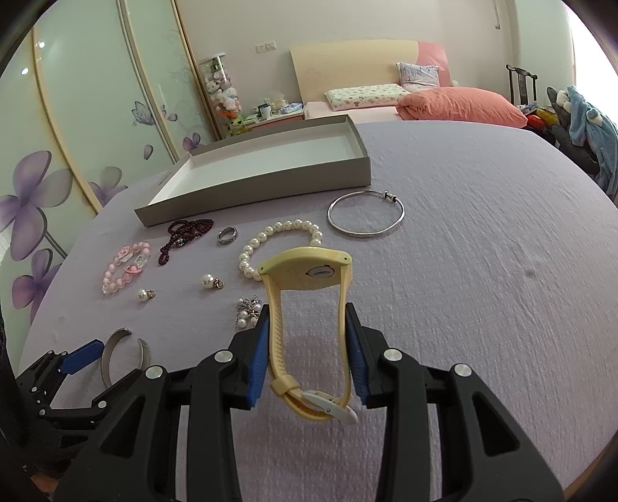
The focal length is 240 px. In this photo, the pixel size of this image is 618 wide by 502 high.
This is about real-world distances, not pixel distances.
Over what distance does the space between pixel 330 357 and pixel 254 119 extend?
6.899 feet

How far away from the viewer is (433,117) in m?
0.904

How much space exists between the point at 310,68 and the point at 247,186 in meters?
2.059

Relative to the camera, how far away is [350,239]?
0.674 feet

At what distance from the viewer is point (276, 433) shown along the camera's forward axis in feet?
0.358

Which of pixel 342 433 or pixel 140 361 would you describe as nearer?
pixel 342 433

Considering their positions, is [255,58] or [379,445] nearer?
[379,445]

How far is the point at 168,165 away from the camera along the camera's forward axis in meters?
1.330

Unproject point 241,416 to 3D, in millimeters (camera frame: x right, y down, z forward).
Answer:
(-42, 104, 119)

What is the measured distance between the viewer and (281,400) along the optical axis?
0.124m

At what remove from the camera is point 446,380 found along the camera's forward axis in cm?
6.3

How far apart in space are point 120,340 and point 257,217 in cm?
20.2

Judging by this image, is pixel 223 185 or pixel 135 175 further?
pixel 135 175

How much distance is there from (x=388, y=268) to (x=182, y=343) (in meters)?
0.173

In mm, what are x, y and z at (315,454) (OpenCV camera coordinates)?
(4, 114, 97)

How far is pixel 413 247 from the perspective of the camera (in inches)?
7.27

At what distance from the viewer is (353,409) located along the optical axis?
0.366ft

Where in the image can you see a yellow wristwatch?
[309, 293]
